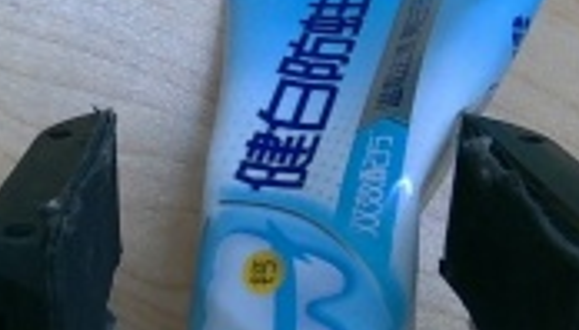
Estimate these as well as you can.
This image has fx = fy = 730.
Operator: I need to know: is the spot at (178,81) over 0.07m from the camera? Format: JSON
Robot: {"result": true}
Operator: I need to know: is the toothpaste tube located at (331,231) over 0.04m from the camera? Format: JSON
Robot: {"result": true}
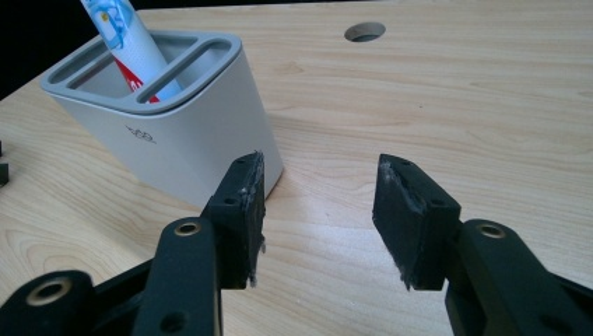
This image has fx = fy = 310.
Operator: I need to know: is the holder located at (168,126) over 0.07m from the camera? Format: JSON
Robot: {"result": true}
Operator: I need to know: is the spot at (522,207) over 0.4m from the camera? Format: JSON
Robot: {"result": false}
